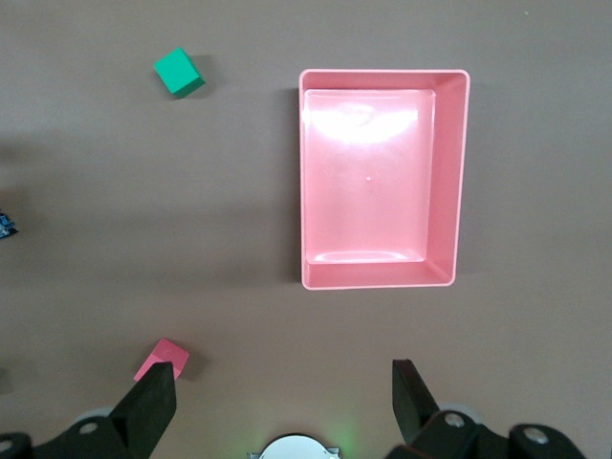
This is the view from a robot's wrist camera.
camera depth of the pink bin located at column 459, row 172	0.554 meters.
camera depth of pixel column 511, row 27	0.596 meters.
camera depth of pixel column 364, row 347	0.711 meters.
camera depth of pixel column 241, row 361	0.706 meters.
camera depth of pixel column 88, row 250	0.646 meters.
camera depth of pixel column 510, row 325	0.714 meters.
